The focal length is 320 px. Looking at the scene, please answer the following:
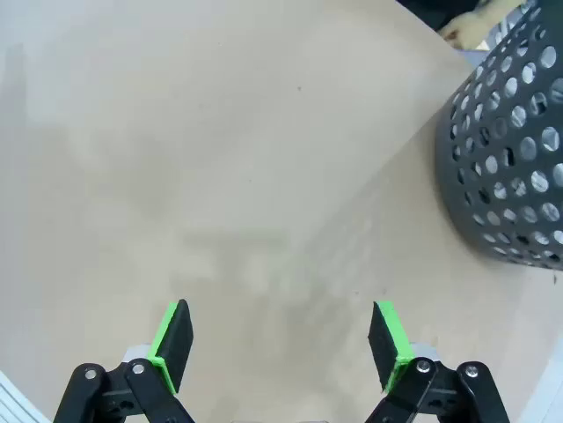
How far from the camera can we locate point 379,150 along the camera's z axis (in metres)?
0.274

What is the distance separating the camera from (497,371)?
0.897 ft

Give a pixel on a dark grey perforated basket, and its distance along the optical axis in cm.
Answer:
(515, 150), 16.4 cm

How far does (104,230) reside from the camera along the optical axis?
225mm

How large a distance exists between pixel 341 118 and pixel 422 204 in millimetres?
108

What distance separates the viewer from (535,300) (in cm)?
29.3

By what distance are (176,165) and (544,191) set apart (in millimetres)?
265

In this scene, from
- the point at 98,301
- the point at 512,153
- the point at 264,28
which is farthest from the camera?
the point at 264,28

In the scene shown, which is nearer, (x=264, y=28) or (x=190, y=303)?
(x=190, y=303)

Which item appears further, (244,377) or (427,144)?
(427,144)

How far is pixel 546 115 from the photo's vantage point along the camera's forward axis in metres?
0.128

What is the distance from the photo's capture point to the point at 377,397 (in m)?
0.247

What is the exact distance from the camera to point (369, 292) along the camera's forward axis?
0.840 ft

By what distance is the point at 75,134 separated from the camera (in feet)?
0.750

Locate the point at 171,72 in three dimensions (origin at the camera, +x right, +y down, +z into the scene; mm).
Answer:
(-97, -129, 250)

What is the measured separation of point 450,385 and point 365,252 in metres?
0.176

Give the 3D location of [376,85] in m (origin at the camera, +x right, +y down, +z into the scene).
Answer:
(0.092, -0.130, 0.283)

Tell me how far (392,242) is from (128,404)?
23.6 centimetres
